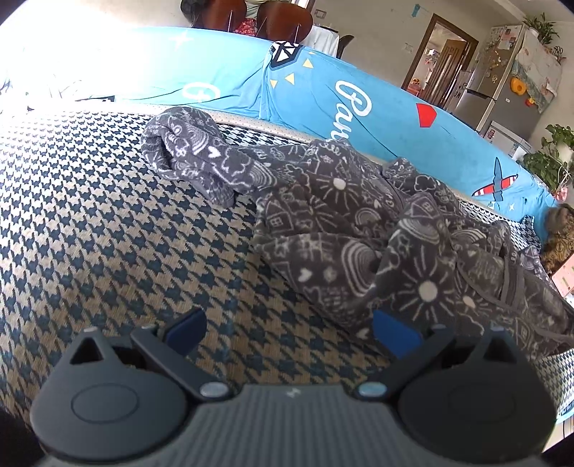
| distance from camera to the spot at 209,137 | 25 centimetres. |
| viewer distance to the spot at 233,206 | 29 centimetres. |
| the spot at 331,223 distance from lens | 28 centimetres. |
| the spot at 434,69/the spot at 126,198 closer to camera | The spot at 126,198. |
